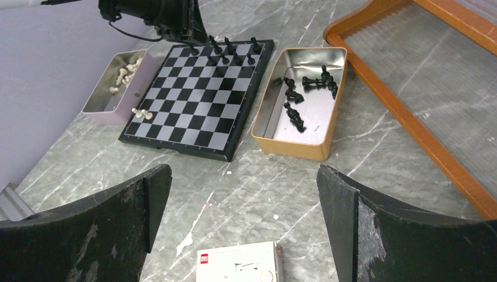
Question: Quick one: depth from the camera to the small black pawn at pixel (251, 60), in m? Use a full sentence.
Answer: The estimated depth of the small black pawn at pixel (251, 60) from the camera is 0.524m.

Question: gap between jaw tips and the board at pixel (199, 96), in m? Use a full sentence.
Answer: The straight-line distance between the gripper tips and the board is 0.409m.

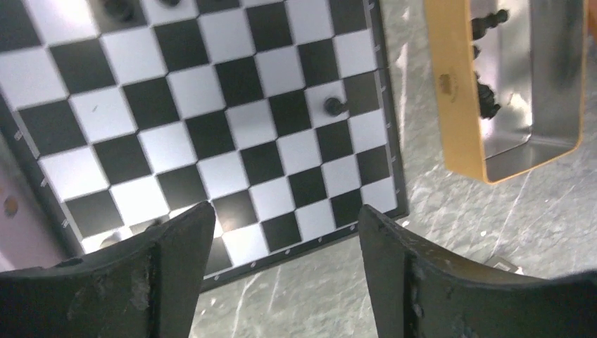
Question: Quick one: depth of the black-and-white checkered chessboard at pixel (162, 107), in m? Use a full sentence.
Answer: The estimated depth of the black-and-white checkered chessboard from the camera is 0.213m.

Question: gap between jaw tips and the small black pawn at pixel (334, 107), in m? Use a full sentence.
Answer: The straight-line distance between the gripper tips and the small black pawn at pixel (334, 107) is 0.123m.

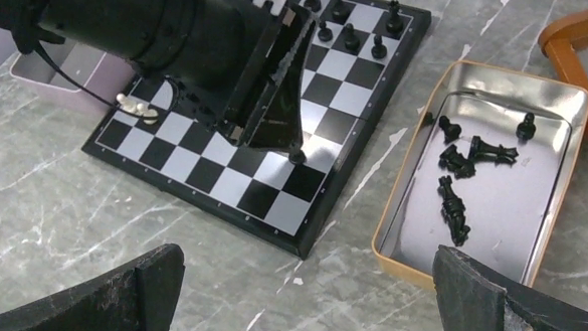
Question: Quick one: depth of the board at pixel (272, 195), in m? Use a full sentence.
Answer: The estimated depth of the board from the camera is 0.401m.

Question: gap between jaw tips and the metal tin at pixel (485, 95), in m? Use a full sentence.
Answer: The straight-line distance between the gripper tips and the metal tin at pixel (485, 95) is 0.322m.

